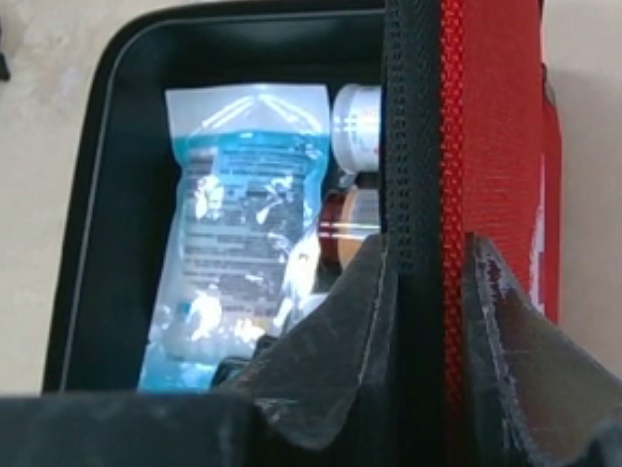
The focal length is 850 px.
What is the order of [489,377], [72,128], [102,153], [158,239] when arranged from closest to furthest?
[489,377]
[102,153]
[158,239]
[72,128]

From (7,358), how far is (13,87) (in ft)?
0.57

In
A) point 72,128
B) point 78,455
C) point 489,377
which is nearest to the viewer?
point 78,455

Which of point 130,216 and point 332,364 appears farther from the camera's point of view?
point 130,216

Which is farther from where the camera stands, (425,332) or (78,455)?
(425,332)

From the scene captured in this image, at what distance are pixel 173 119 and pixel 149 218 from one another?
56 mm

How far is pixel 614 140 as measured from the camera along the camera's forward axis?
411 mm

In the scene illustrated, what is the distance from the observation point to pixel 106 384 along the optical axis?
0.46 meters

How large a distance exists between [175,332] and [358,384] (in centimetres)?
39.6

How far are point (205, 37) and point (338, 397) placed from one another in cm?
38.3

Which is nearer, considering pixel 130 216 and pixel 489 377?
pixel 489 377

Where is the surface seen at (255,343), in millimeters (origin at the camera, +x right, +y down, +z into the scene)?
(-27, 56, 455)

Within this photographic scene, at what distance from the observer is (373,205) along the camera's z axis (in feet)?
1.36

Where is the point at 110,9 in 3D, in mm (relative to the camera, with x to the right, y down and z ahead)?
(-128, -145, 560)

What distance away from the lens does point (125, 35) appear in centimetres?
43.9

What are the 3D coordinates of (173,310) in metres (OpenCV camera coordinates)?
(-0.072, 0.040, 0.474)

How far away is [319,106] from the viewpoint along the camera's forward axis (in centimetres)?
45.6

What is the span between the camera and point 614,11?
0.42 metres

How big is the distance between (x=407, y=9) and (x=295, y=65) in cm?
34.5

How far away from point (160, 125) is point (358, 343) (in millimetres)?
398

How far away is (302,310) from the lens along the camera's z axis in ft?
1.46

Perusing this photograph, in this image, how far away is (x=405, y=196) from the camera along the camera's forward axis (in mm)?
121

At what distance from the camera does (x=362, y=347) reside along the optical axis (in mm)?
95
